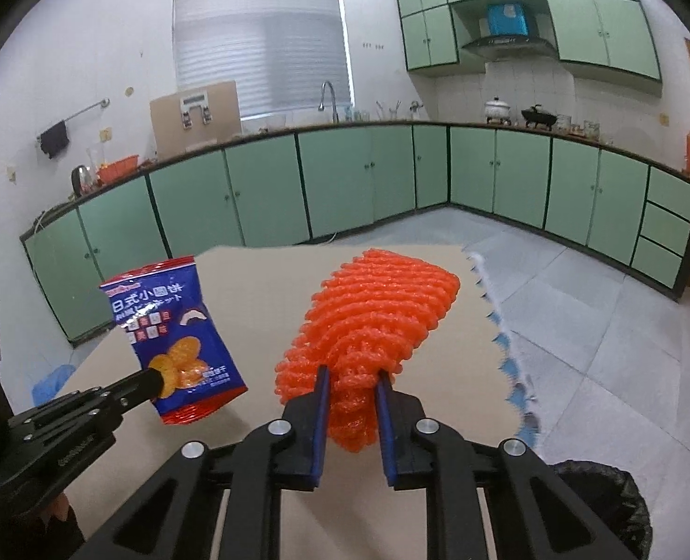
(1) At what distance from the camera does the scalloped blue-and-white cloth fringe at column 501, row 336 appear?
[A] 0.434 meters
[B] 0.258 meters
Solution: [B]
(2) Relative to the camera, is point column 118, row 297 farther off than point column 160, row 92?
[A] Yes
[B] No
Solution: [B]
(3) how far between point column 381, row 182 and the scalloped blue-and-white cloth fringe at column 501, row 336
[A] 6.312 meters
[B] 1.876 meters
[C] 1.022 meters
[D] 3.441 meters
Solution: [B]
(4) What is the depth value of point column 339, row 156?
[A] 1.719 meters
[B] 0.757 meters
[C] 1.141 meters
[D] 0.502 meters
Solution: [A]
(5) how much farther is point column 533, row 255 compared to point column 214, row 366
[A] 1.309 meters
[B] 0.789 meters
Solution: [A]
(6) please estimate depth for point column 381, row 182
[A] 0.945 meters
[B] 4.108 meters
[C] 8.564 meters
[D] 1.971 meters
Solution: [D]
(7) i need the depth for point column 457, row 361
[A] 0.242 meters
[B] 0.153 meters
Solution: [A]
(8) how far point column 533, row 255 from point column 118, row 297
[A] 1.880 meters
[B] 1.079 meters
Solution: [A]
